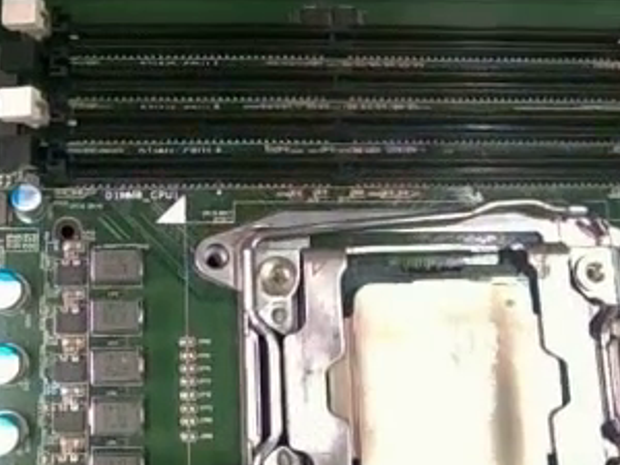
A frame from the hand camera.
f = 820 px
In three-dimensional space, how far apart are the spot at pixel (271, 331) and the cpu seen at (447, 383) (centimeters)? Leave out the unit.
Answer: 3.8
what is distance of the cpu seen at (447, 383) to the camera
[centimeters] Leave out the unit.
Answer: 17.7
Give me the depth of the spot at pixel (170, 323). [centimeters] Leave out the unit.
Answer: 17.6
